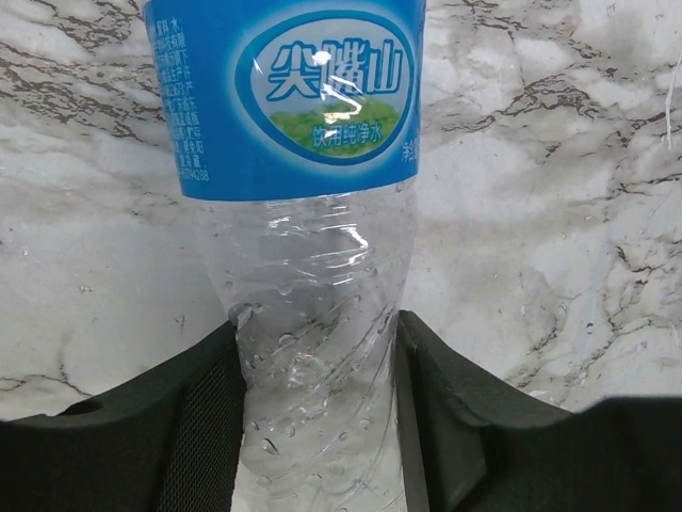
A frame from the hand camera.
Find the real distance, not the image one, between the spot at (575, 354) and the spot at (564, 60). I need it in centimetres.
About 12.9 centimetres, straight-line.
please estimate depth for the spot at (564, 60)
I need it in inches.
Around 6.6 inches.
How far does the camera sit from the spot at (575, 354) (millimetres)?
About 213 millimetres from the camera.
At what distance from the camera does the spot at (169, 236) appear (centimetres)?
Around 15.0 centimetres.
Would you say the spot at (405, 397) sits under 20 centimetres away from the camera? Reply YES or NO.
YES.
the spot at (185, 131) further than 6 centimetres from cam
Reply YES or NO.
YES.
